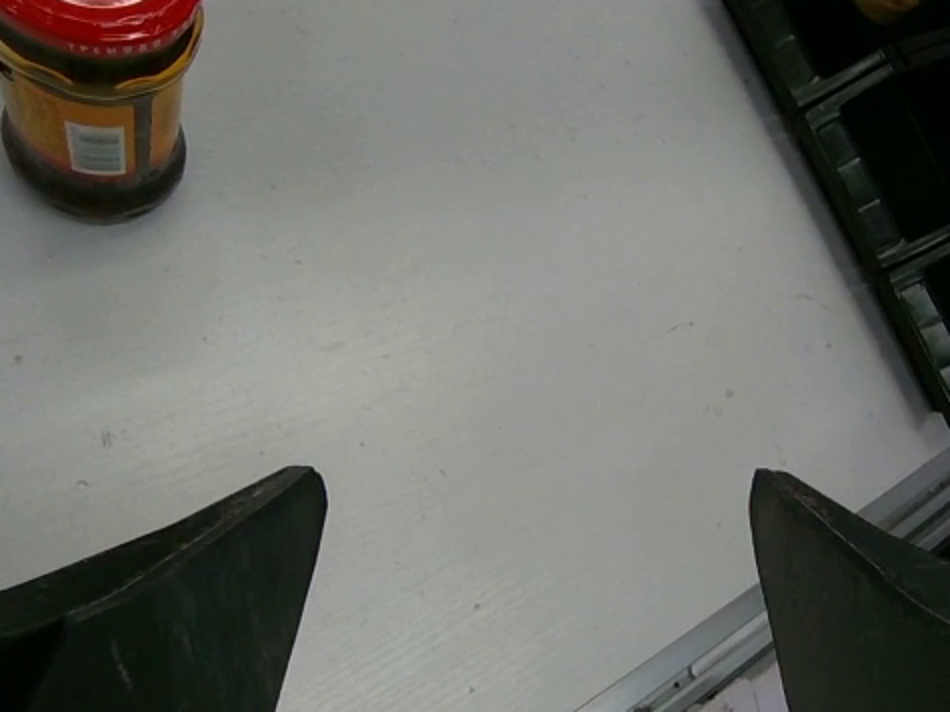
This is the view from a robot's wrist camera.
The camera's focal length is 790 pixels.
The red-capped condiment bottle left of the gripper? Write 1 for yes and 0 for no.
1

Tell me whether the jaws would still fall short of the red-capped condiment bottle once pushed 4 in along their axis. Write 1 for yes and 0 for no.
1

